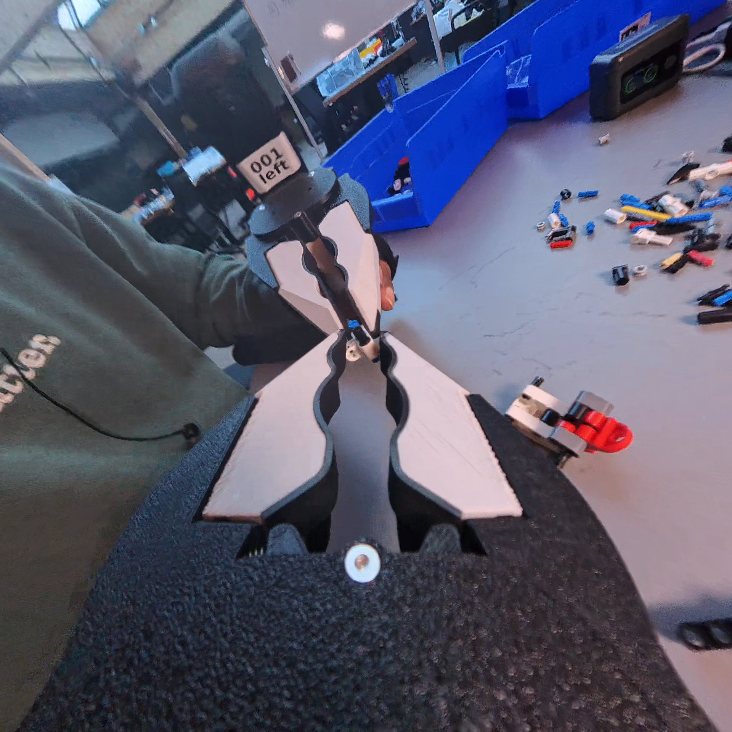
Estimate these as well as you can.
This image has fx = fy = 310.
real distance the spot at (10, 438) to the spot at (395, 183):
0.580 m
est. distance the spot at (246, 24) to the spot at (635, 64):
5.422 m
the spot at (36, 142) ↔ the spot at (558, 200) distance:
6.464 m
viewer distance to the spot at (36, 142):
4.022 m
the spot at (395, 183) z-depth:
0.546 m
camera depth of the spot at (54, 219):
0.265 m
